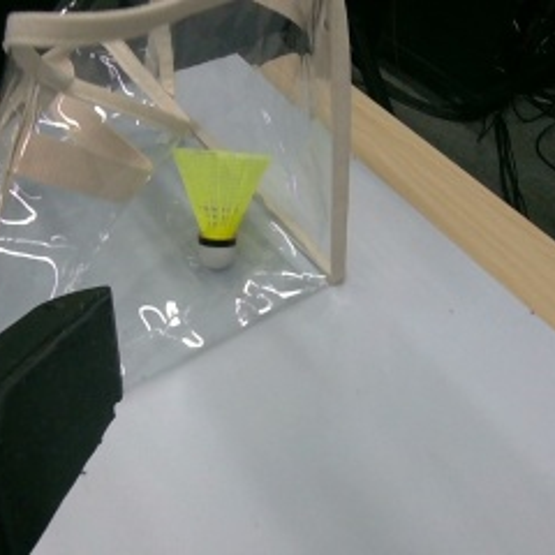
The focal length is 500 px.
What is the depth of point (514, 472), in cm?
28.4
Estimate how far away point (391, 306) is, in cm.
34.9
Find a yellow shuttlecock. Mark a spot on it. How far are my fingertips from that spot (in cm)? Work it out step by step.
Where the fingertips would meet: at (348, 305), depth ~ 11.2 cm
Yellow shuttlecock: at (218, 209), depth ~ 32.9 cm
Ahead = object depth - fingertip depth = 32.9 - 11.2 = 21.7 cm
Right of the fingertips ~ -6.8 cm
Down from the fingertips ~ -5.0 cm
Distance = sqrt(ahead**2 + right**2 + down**2) = sqrt(21.7**2 + (-6.8)**2 + (-5.0)**2) = 23.3 cm
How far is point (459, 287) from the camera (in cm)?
36.4
